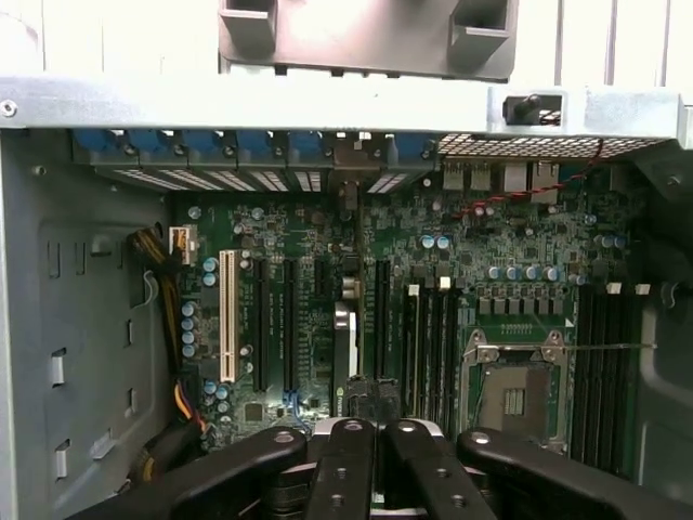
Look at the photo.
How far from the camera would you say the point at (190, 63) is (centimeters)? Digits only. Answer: 29.6
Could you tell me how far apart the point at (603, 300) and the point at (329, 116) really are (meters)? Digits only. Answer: 0.255
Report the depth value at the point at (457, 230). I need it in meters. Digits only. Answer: 0.291
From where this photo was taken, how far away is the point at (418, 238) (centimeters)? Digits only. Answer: 29.0
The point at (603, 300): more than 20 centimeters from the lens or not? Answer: Yes.
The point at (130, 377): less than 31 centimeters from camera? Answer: Yes.
